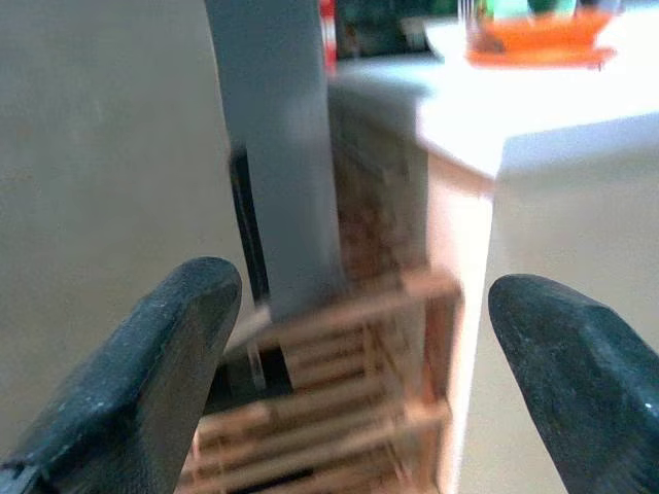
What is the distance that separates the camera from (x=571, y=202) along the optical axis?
34.1cm

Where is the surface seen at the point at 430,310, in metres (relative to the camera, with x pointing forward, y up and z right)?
(0.445, -0.068, 0.104)

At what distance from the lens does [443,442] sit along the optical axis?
54.8 cm

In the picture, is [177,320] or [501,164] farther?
[501,164]

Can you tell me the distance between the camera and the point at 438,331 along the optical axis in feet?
1.488

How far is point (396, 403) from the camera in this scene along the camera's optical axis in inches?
20.94

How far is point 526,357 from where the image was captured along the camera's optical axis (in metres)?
0.086

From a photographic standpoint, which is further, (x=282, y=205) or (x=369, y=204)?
(x=369, y=204)

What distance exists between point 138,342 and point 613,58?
698mm

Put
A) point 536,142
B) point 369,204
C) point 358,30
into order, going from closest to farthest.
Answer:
1. point 536,142
2. point 369,204
3. point 358,30

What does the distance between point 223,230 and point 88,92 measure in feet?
0.364

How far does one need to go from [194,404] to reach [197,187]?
0.200 m

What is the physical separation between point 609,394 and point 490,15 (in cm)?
72.2

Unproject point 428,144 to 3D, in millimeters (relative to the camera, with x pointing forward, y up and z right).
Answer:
(409, 100, 93)

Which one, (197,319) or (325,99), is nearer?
(197,319)

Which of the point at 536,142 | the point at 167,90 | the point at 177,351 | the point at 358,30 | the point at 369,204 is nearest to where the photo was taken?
the point at 177,351

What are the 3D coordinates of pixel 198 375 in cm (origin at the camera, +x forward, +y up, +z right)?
(7.9, -2.4, -2.5)

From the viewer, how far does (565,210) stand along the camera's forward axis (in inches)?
13.57

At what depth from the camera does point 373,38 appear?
883 millimetres

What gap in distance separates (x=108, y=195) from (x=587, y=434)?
236 mm

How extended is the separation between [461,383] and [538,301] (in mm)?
415

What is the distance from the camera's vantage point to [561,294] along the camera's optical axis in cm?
8.0

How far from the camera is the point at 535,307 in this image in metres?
0.081
